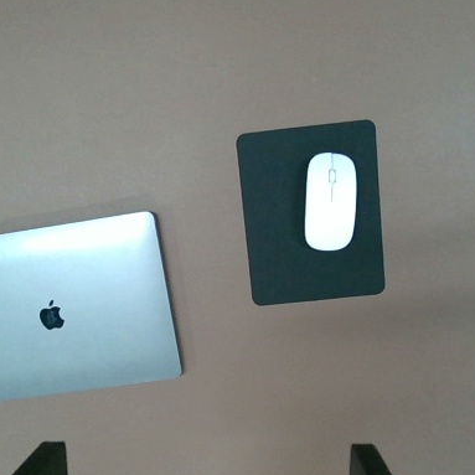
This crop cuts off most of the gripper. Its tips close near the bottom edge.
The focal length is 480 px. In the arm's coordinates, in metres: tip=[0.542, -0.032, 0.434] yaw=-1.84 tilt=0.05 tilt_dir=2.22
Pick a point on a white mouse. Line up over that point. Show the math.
White mouse: at (329, 226)
Going straight down, the gripper lands at: (241, 290)
Error right in the picture ≈ 0.104 m
Error up in the picture ≈ 0.078 m
Picture right, in the arm's axes = (cos(yaw), sin(yaw)) = (cos(-1.84), sin(-1.84)) = (-0.266, -0.964)
Picture up, in the arm's axes = (-sin(yaw), cos(yaw)) = (0.964, -0.266)
Move = error right × picture right + error up × picture up = 0.104 × (-0.266, -0.964) + 0.078 × (0.964, -0.266) = (0.048, -0.121) m
New position = tip + move = (0.542, -0.032) + (0.048, -0.121) = (0.590, -0.153) m
Distance to move = √(0.048² + (-0.121)²) = 0.130 m
Already lined up (within 0.02 m)? 0.130 ≥ 0.02, so no
